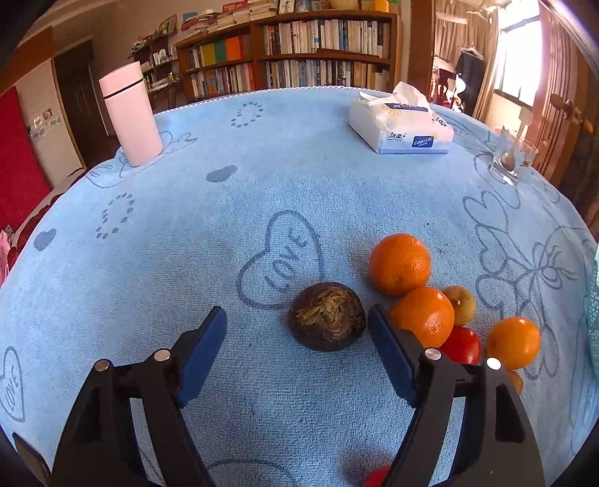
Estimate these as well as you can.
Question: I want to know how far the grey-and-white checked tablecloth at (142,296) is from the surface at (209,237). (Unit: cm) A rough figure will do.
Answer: No grey-and-white checked tablecloth in view

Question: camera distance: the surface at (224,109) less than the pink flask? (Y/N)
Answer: N

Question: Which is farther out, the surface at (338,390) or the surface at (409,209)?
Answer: The surface at (409,209)

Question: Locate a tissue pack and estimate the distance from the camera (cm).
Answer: (402,125), 22 cm

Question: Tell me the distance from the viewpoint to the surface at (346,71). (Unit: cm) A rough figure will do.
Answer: 93 cm

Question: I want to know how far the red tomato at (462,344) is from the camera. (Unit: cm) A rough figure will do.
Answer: 9 cm

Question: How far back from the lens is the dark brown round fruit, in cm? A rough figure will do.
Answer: 11 cm

